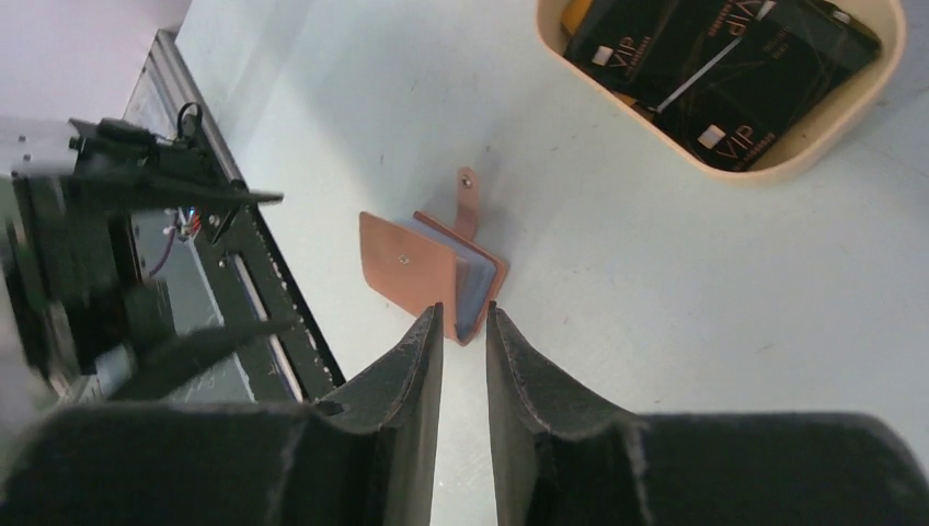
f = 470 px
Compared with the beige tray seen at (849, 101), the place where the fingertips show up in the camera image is lower.
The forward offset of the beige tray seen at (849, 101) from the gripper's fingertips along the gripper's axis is 12.0 cm.
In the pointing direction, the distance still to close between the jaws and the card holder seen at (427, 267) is 12.8 cm.
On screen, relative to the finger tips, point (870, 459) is lower.
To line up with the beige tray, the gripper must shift right.
